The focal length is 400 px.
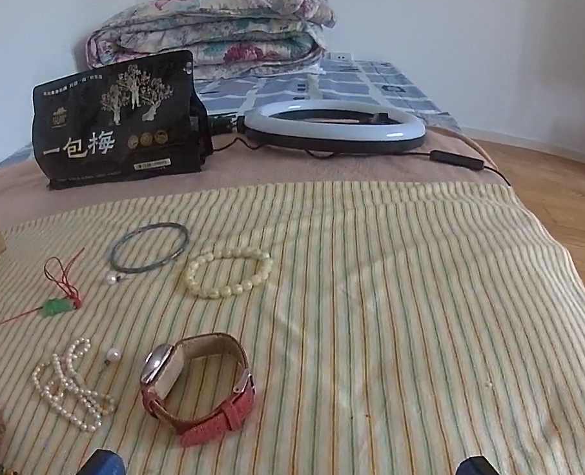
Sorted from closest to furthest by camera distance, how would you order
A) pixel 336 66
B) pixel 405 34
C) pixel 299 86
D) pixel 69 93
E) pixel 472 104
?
1. pixel 69 93
2. pixel 299 86
3. pixel 336 66
4. pixel 405 34
5. pixel 472 104

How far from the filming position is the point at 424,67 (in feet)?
4.988

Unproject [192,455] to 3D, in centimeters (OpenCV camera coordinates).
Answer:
(-4.9, 10.3, 16.5)

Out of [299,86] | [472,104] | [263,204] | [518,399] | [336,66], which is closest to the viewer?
[518,399]

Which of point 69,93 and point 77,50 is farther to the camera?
point 77,50

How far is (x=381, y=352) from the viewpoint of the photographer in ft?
0.722

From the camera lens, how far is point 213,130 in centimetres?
58.1

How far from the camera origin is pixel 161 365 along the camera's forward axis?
0.193 meters

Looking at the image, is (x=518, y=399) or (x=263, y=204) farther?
(x=263, y=204)

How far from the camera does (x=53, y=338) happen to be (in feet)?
0.778

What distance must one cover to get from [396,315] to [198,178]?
0.970ft

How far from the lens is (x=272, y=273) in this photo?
28.4 cm

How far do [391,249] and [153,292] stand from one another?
17.9 centimetres

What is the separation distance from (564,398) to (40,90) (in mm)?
636

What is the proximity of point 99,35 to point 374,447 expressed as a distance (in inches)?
51.62

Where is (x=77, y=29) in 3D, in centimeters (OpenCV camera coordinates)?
(-67.9, -74.3, 105.4)

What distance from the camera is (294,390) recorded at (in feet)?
0.652

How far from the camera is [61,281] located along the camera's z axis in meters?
0.293

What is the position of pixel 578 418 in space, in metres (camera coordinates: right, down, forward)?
(0.168, 0.091, 0.168)

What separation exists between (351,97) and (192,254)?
68.6cm

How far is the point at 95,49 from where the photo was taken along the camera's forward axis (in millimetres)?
1052

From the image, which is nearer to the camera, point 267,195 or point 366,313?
point 366,313

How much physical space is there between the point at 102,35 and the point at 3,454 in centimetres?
123.8
